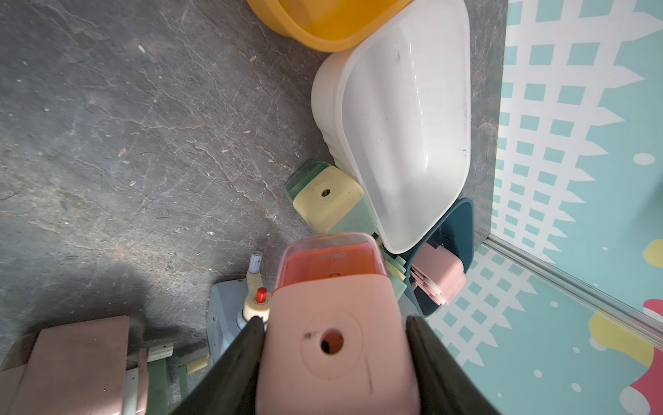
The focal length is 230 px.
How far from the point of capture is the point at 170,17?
14.6 centimetres

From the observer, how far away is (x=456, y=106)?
0.866 feet

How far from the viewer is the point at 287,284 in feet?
0.30

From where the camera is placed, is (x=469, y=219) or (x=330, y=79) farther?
(x=469, y=219)

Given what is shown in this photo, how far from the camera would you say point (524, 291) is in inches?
25.80

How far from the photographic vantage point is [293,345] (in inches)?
3.10

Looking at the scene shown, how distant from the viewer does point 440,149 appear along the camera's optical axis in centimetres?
32.6

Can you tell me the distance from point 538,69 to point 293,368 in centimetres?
53.4

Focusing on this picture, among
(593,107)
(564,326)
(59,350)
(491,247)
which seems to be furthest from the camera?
(491,247)

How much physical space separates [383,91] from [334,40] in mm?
132

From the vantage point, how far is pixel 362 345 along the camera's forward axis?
0.08 meters

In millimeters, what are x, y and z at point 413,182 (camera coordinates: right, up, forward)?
(129, 38, 362)

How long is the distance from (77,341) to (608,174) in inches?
28.43

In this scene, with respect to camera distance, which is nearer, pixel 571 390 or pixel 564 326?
pixel 571 390

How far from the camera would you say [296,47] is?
194mm

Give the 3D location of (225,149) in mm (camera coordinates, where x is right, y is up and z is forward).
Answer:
(-90, 46, 197)

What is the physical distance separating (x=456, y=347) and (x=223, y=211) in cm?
71.2

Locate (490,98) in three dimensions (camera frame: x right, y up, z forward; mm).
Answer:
(278, 178, 396)

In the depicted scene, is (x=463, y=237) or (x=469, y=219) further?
(x=463, y=237)

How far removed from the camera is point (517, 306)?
0.64 m

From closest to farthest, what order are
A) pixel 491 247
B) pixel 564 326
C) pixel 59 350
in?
pixel 59 350, pixel 564 326, pixel 491 247

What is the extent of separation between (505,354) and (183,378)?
71.6 centimetres

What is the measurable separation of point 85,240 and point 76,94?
94 millimetres
